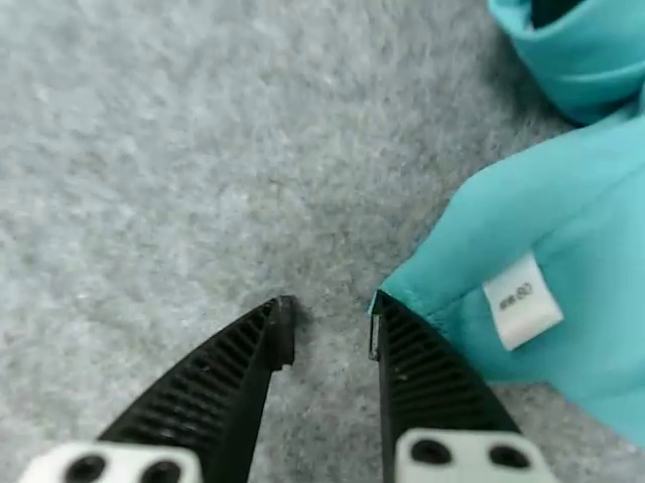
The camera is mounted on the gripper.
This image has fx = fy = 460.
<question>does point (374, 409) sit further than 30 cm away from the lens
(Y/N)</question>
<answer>N</answer>
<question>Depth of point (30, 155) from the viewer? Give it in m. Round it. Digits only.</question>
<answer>0.11</answer>
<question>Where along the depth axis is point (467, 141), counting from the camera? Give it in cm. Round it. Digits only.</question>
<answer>11</answer>
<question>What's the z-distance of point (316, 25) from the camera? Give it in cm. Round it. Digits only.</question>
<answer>10</answer>
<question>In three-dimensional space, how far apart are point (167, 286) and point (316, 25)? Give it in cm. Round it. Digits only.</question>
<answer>7</answer>
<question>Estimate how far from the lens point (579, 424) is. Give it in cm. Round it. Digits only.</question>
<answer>14</answer>
